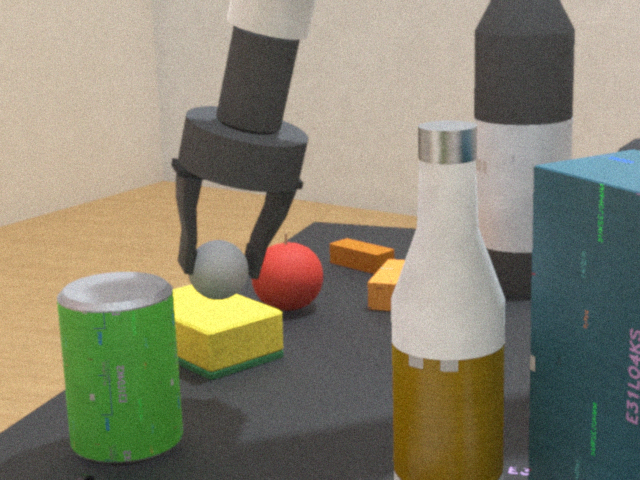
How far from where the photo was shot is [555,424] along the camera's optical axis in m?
0.62

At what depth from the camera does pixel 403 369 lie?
61.8 cm

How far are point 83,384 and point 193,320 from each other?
0.17m

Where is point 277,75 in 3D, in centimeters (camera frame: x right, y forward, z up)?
(-2.8, 76.9, 10.7)

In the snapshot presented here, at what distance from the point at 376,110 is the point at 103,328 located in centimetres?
429.0

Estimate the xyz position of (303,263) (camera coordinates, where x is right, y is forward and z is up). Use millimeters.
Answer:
(-14, 1016, -20)

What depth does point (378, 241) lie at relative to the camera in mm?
1252

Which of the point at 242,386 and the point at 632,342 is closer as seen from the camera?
the point at 632,342

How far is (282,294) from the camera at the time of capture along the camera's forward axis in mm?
1013

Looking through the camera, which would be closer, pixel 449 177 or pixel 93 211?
pixel 449 177

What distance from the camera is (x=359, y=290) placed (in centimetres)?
109.1

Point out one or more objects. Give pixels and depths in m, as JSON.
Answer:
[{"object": "ball", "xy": [219, 270], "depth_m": 0.814}, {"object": "block", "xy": [360, 255], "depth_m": 1.148}]

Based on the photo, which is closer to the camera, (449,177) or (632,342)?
(632,342)

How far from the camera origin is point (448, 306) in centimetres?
59.7

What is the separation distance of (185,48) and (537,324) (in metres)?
5.04

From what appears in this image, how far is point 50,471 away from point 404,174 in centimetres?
425.4

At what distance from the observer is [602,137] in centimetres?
439.0

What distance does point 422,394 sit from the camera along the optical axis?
0.61m
